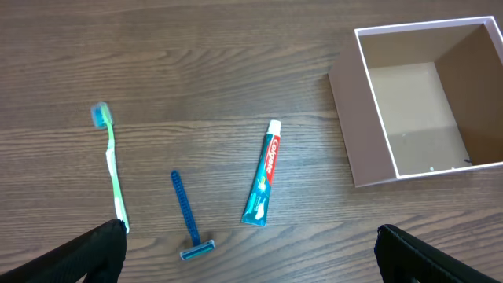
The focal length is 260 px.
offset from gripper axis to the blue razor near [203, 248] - 6.1 cm to the left and 18.8 cm down
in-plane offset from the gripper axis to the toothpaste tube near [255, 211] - 0.5 cm to the right and 15.9 cm down
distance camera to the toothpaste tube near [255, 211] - 33.8 cm
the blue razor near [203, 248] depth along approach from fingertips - 15.8 cm
